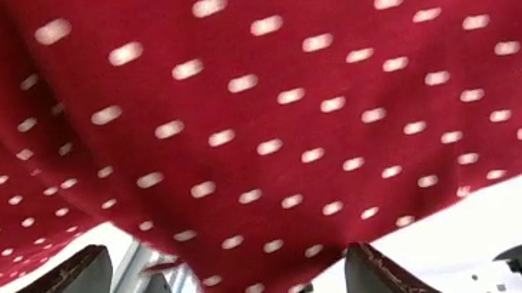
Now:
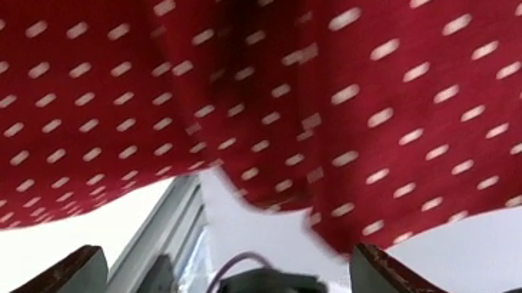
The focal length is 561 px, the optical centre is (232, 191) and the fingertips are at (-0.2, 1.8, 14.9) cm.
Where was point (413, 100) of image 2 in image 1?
[235, 161]
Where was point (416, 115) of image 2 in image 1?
[248, 174]
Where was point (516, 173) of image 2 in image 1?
[397, 195]
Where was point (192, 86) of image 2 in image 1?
[44, 164]
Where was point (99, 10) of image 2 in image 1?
out of view
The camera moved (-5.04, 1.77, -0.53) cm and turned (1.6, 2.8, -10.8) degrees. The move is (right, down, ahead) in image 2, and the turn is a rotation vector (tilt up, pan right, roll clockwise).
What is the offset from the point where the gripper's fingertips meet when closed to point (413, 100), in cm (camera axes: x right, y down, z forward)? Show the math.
Same point in image 1: (235, 161)
Lens distortion: small
With the camera's turn undone = (235, 161) rotated by (-1.6, -2.8, 10.8) degrees = (212, 175)
Parallax in x = 212 − 413 = -201 px
Pixels from centre = 212 − 232 = -20 px
Depth = (focal length × move right − pixels from centre × move ahead) ÷ parallax = (561 × (-5.04) − (-20) × (-0.53)) ÷ (-201) = (-2827.44 − 10.6) ÷ (-201) = -2838.04 ÷ (-201) = 14.1 cm
Right of the camera = (x − centre x) × depth ÷ focal length = (413 − 232) × 14.1 ÷ 561 = 4.5 cm
Down from the camera = (y − centre y) × depth ÷ focal length = (100 − 191) × 14.1 ÷ 561 = -2.3 cm
From the fingertips = (right, down, depth) − fingertips = (4.5, -2.3, 14.1) − (-0.2, 1.8, 14.9) = (4.7, -4.1, -0.8) cm
Would closing now pinch that exact spot? no
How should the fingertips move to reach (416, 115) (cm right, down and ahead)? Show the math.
Same point in image 1: (248, 174)
Lens distortion: small
With the camera's turn undone = (248, 174) rotated by (-1.6, -2.8, 10.8) degrees = (222, 190)
Parallax in x = 222 − 416 = -194 px
Pixels from centre = 222 − 232 = -10 px
Depth = (focal length × move right − pixels from centre × move ahead) ÷ parallax = (561 × (-5.04) − (-10) × (-0.53)) ÷ (-194) = (-2827.44 − 5.3) ÷ (-194) = -2832.74 ÷ (-194) = 14.6 cm
Right of the camera = (x − centre x) × depth ÷ focal length = (416 − 232) × 14.6 ÷ 561 = 4.8 cm
Down from the camera = (y − centre y) × depth ÷ focal length = (115 − 191) × 14.6 ÷ 561 = -2.0 cm
From the fingertips = (right, down, depth) − fingertips = (4.8, -2.0, 14.6) − (-0.2, 1.8, 14.9) = (5.0, -3.8, -0.3) cm
Would closing now pinch that exact spot? no
